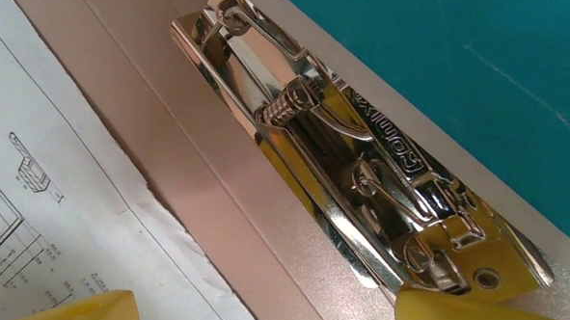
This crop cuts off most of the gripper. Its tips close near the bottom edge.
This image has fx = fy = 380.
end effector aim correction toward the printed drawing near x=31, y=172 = 89 millimetres to the left, then 8 millimetres up
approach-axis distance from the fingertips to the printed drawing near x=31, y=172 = 59 millimetres
